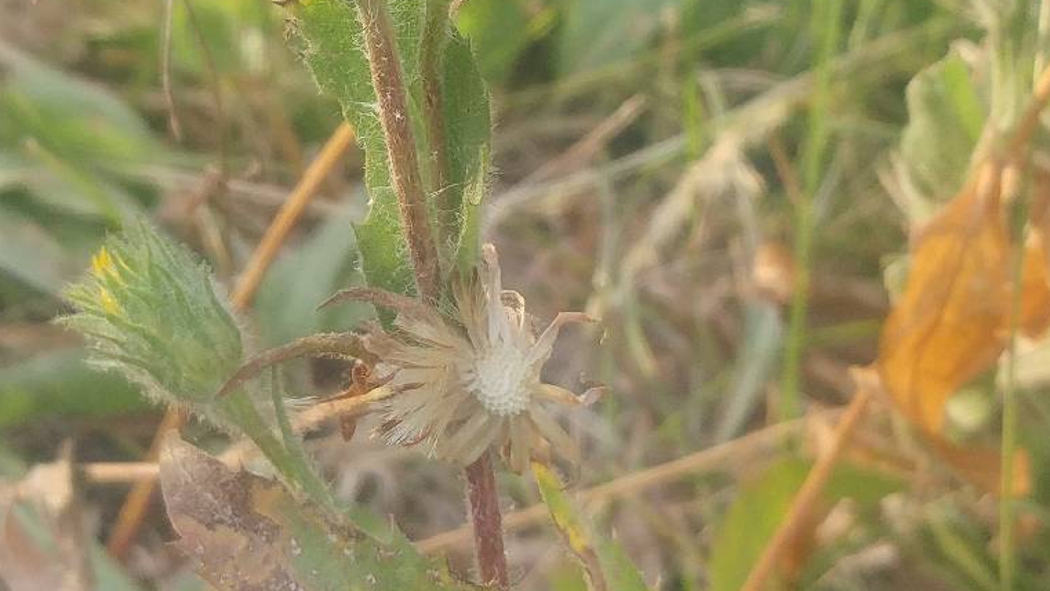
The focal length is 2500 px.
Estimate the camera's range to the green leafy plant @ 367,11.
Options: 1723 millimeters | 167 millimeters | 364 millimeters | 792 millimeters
167 millimeters
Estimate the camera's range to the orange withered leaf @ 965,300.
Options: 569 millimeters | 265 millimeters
265 millimeters
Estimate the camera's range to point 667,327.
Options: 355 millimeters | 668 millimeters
355 millimeters
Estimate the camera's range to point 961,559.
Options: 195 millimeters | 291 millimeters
291 millimeters
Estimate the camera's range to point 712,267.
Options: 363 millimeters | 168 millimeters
363 millimeters
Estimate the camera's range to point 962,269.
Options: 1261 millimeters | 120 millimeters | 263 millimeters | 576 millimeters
263 millimeters
